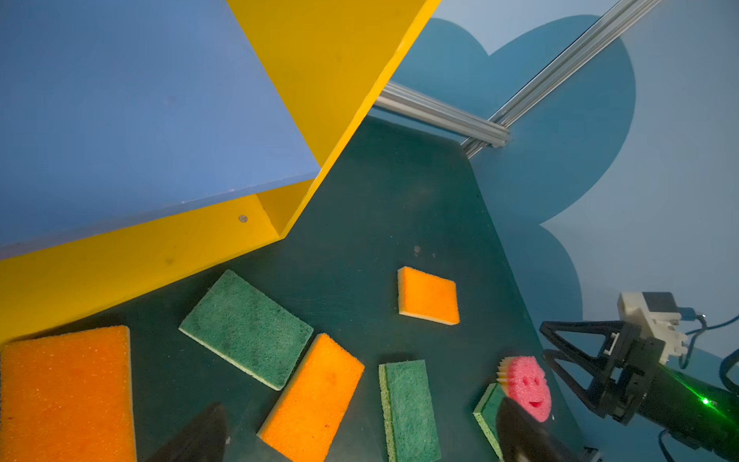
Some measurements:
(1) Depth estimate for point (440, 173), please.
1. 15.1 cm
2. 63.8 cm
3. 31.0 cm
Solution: 2
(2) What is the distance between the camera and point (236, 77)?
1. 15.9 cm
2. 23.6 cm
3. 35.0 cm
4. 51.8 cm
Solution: 2
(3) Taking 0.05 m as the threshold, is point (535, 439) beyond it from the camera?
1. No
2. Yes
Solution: 2
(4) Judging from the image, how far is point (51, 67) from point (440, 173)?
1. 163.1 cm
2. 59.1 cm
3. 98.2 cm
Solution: 2
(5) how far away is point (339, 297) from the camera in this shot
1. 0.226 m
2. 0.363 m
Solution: 2
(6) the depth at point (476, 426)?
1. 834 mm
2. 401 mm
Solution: 2
